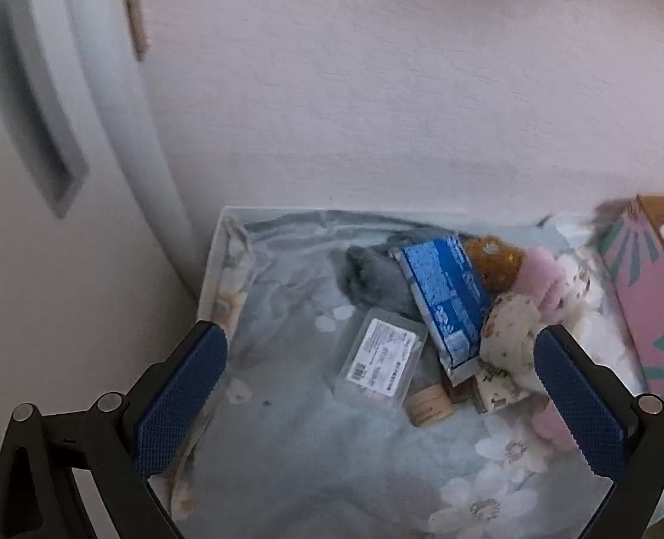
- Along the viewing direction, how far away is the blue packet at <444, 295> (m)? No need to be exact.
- approx. 0.33 m
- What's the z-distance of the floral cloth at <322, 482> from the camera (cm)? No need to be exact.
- approx. 27 cm
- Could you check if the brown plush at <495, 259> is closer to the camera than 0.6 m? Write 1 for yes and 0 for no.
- 1
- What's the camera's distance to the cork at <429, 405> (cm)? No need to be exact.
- approx. 30 cm
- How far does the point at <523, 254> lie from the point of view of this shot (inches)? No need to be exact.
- approx. 14 in
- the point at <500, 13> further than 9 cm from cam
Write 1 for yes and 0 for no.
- 1
